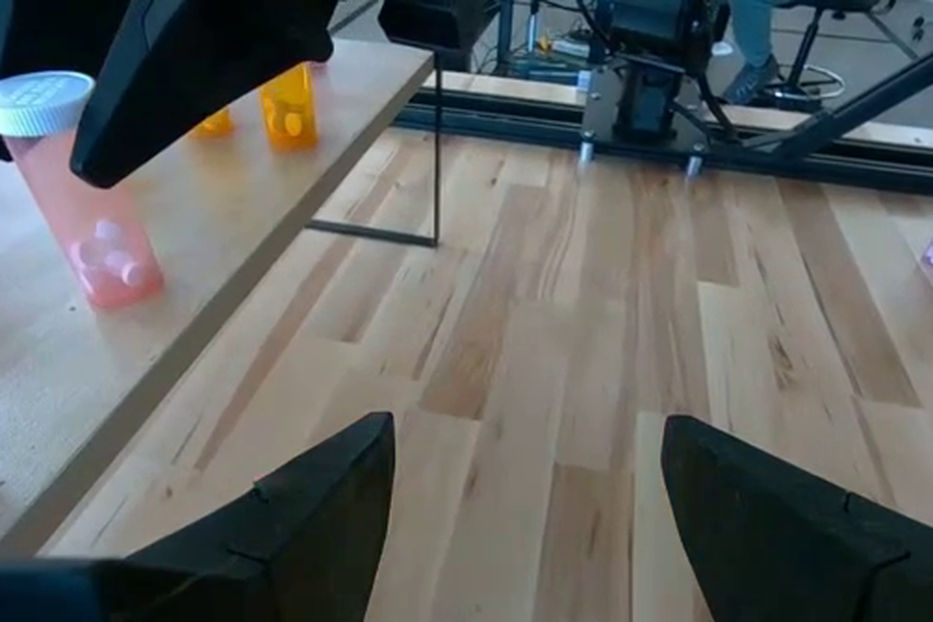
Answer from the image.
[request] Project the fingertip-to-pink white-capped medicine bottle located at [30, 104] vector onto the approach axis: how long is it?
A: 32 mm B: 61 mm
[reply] B
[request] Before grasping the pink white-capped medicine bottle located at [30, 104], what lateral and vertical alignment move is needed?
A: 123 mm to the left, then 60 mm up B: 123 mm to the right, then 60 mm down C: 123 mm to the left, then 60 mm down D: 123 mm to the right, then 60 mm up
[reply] A
